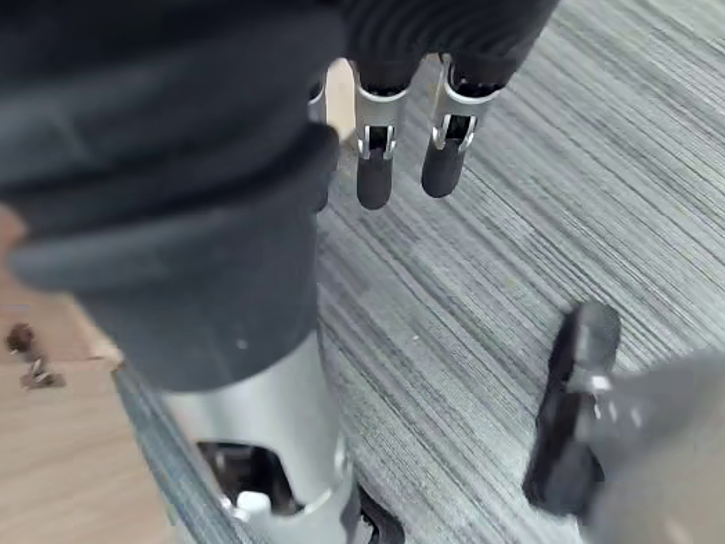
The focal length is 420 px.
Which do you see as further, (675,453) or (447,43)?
(675,453)

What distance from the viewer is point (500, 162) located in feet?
1.98

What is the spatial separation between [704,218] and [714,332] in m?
0.14

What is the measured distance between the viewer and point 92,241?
64mm

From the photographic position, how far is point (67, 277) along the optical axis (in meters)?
0.07

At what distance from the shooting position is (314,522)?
136 millimetres

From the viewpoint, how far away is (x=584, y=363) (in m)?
0.51

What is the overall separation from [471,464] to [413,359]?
0.516 feet

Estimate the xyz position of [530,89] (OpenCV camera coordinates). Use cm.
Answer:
(22.6, -24.7, 60.8)

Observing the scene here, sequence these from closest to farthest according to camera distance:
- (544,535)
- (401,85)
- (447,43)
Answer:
(447,43), (401,85), (544,535)

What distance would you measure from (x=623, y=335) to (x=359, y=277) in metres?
0.34

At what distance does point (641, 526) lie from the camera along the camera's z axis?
176 millimetres

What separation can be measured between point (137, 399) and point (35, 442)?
205 millimetres

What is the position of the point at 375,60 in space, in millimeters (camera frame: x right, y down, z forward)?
(2, -29, 60)

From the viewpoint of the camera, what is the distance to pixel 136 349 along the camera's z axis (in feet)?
0.26

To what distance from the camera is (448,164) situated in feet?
0.62

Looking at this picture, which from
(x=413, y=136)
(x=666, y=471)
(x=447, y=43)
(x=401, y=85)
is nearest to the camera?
(x=447, y=43)

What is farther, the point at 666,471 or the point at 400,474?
the point at 400,474

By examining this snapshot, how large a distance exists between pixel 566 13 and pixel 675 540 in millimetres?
656

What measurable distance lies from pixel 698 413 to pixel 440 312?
0.39 m

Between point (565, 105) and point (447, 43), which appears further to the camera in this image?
point (565, 105)

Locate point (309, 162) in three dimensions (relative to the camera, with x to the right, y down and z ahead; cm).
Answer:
(-0.7, -1.4, 5.5)

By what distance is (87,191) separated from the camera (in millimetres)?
61
